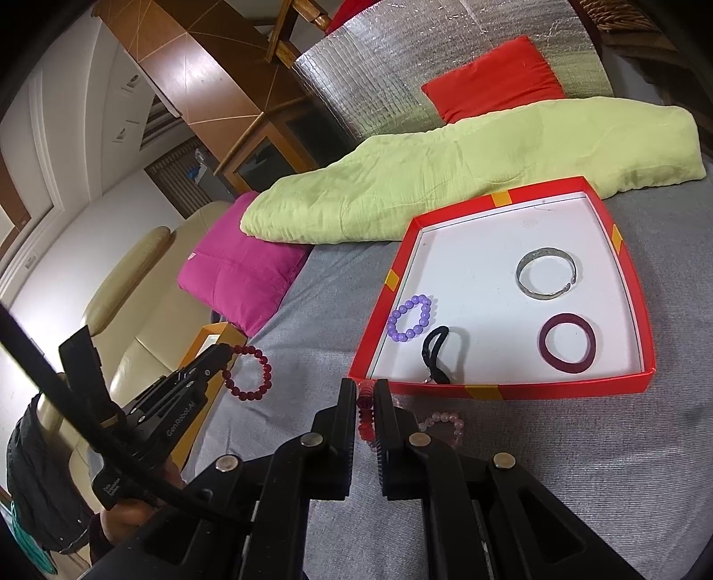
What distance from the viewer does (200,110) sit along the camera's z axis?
0.739 metres

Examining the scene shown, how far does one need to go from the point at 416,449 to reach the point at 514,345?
0.163 metres

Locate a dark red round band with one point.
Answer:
(567, 342)

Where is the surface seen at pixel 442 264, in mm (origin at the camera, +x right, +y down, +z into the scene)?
(101, -61, 326)

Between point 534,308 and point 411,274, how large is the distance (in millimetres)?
177

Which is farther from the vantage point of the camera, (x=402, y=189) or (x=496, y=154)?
(x=402, y=189)

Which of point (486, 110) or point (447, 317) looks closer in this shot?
point (447, 317)

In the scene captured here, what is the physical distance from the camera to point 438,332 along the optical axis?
258mm

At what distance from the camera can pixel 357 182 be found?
18.47 inches

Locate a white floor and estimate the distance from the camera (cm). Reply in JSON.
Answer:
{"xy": [490, 297], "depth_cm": 24.5}

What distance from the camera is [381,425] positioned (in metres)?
0.095

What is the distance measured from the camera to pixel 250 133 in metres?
0.774

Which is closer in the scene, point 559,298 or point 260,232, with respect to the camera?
point 559,298

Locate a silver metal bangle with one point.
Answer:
(547, 272)

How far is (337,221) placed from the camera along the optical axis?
0.435 m

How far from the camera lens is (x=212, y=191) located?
3792 mm

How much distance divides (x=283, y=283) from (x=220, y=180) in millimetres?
4147

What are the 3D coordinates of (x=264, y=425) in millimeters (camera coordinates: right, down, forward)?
(-128, 148, 327)

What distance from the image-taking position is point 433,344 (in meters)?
0.257

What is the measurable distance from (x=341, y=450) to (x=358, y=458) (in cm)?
16.2
